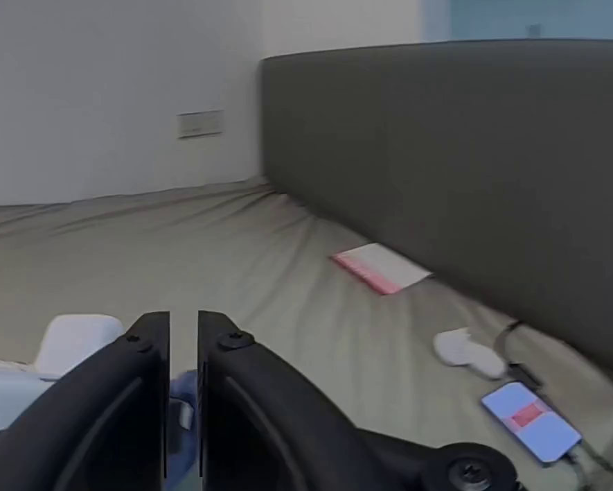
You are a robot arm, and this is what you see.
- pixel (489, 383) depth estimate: 60.4 centimeters
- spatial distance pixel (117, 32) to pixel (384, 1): 93.6 centimeters
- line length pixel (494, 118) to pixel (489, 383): 45.1 centimeters
